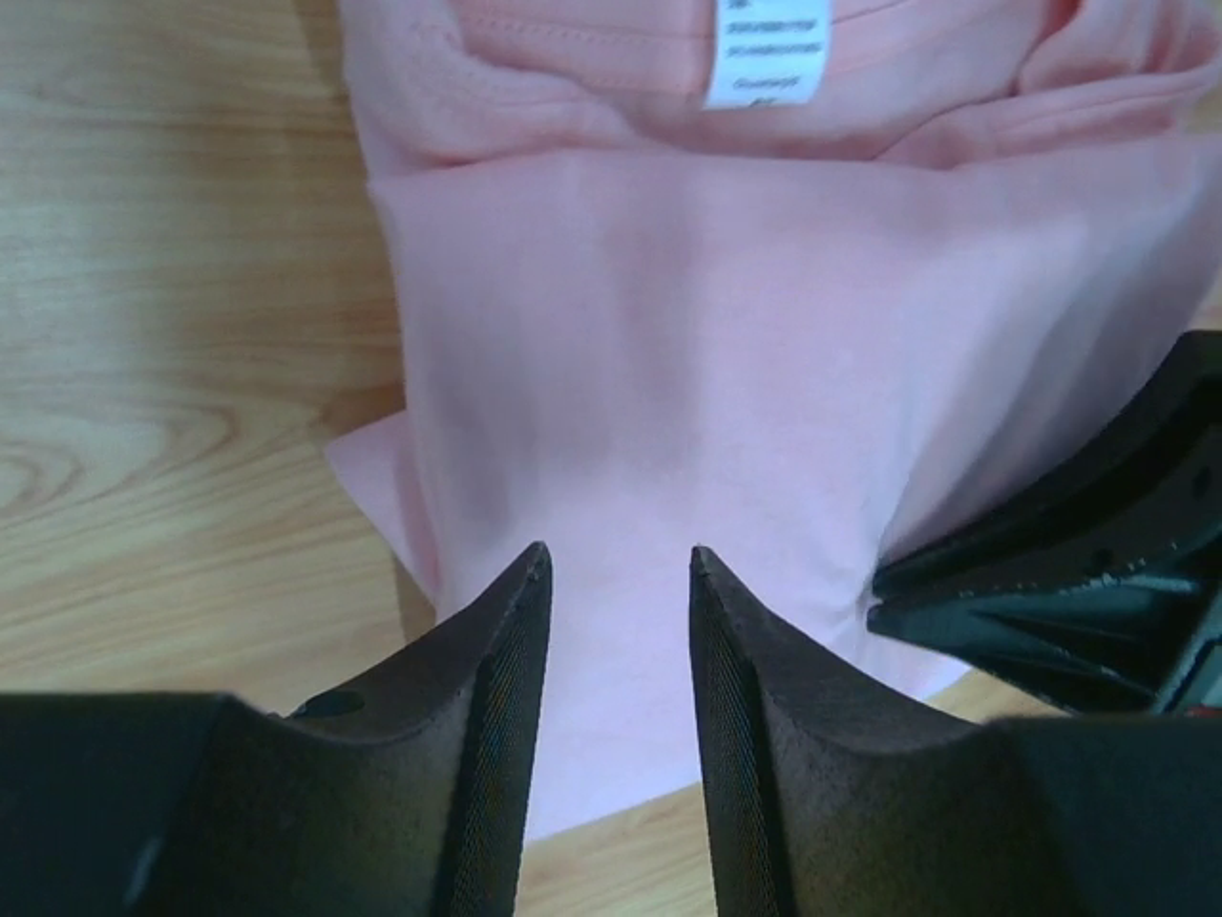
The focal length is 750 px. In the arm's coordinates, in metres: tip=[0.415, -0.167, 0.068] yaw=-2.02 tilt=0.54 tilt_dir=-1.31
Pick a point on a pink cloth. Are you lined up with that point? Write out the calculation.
Pink cloth: pixel (787, 339)
Where the gripper would land: (570, 500)
Gap right in the image ≈ 0.048 m
Gap up in the image ≈ 0.034 m
Image right, in the arm's axes = (cos(yaw), sin(yaw)) = (cos(-2.02), sin(-2.02)) = (-0.434, -0.901)
Image up, in the arm's axes = (-sin(yaw), cos(yaw)) = (0.901, -0.434)
Move = gap right * image right + gap up * image up = 0.048 * (-0.434, -0.901) + 0.034 * (0.901, -0.434) = (0.010, -0.058) m
Goal = tip + move = (0.415, -0.167) + (0.010, -0.058) = (0.425, -0.225) m
Length of the move = sqrt(0.010^2 + (-0.058)^2) = 0.059 m
Lined up (within 0.02 m)? 0.059 >= 0.02, so no
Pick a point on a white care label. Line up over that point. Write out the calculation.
White care label: pixel (770, 56)
Where the gripper would land: (570, 500)
Gap right in the image ≈ 0.048 m
Gap up in the image ≈ 0.089 m
Image right, in the arm's axes = (cos(yaw), sin(yaw)) = (cos(-2.02), sin(-2.02)) = (-0.434, -0.901)
Image up, in the arm's axes = (-sin(yaw), cos(yaw)) = (0.901, -0.434)
Move = gap right * image right + gap up * image up = 0.048 * (-0.434, -0.901) + 0.089 * (0.901, -0.434) = (0.059, -0.082) m
Goal = tip + move = (0.415, -0.167) + (0.059, -0.082) = (0.474, -0.249) m
Length of the move = sqrt(0.059^2 + (-0.082)^2) = 0.101 m
Lined up already (within 0.02 m)? 0.101 >= 0.02, so no
